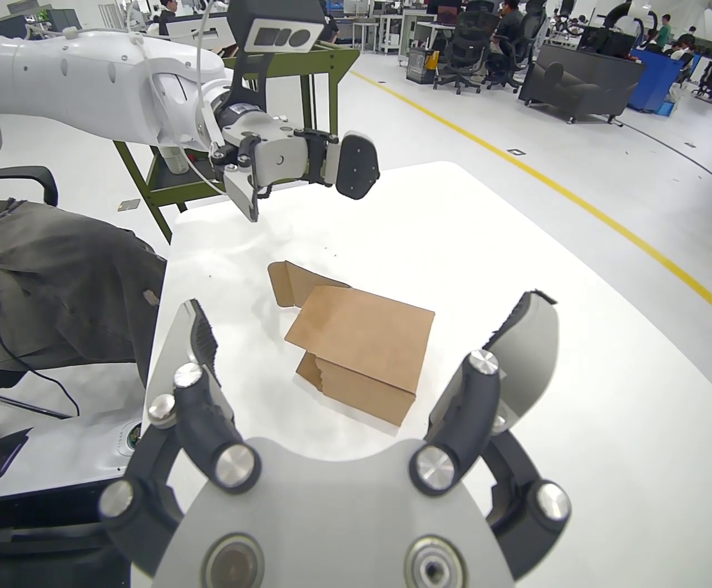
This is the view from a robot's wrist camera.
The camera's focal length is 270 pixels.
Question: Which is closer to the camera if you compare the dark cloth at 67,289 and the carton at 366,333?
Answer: The carton, it seems.

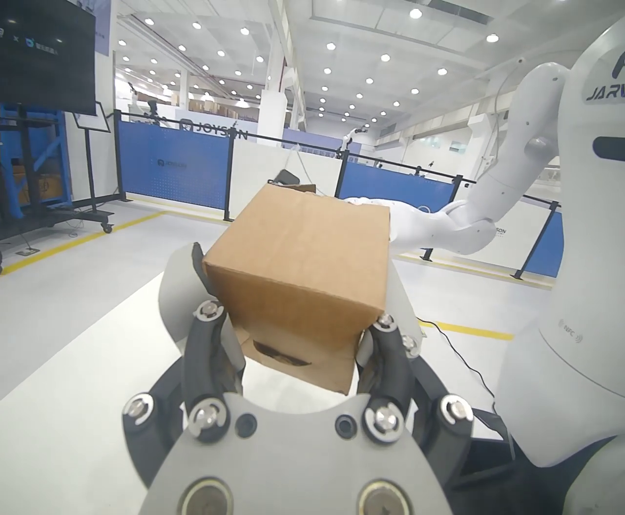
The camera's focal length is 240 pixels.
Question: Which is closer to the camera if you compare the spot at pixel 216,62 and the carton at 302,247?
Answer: The carton at 302,247, it seems.

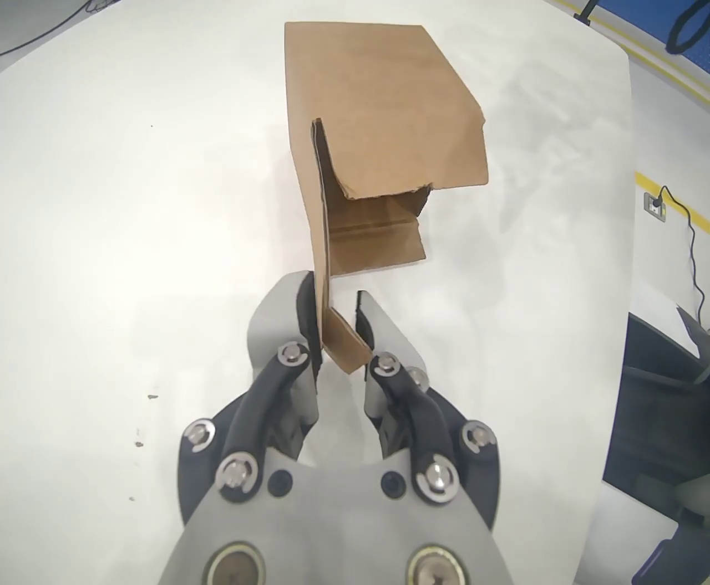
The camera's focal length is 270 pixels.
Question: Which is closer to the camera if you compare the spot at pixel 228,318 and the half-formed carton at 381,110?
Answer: The half-formed carton at 381,110, it seems.

